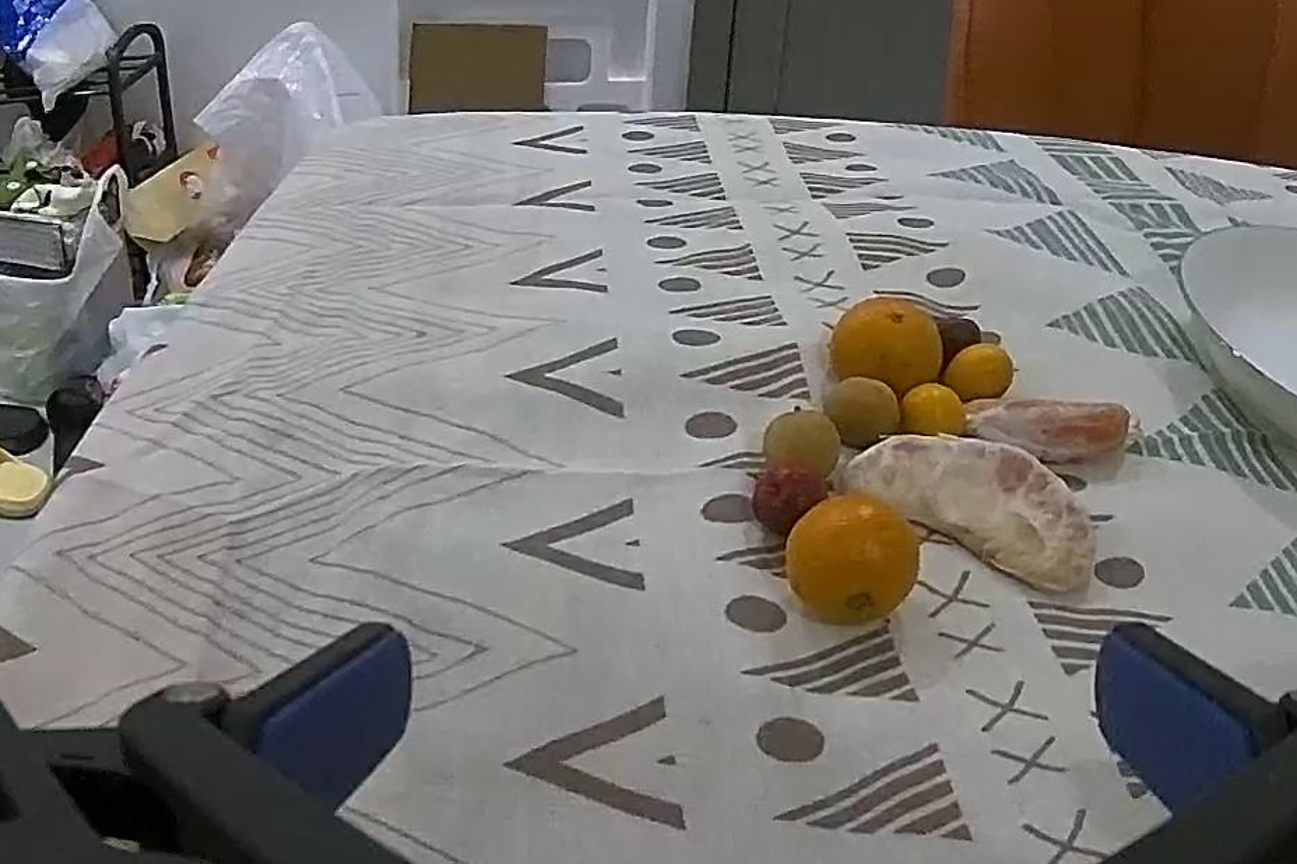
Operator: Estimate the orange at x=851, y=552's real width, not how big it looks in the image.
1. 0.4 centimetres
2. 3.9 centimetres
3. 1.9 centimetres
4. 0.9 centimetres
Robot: 2. 3.9 centimetres
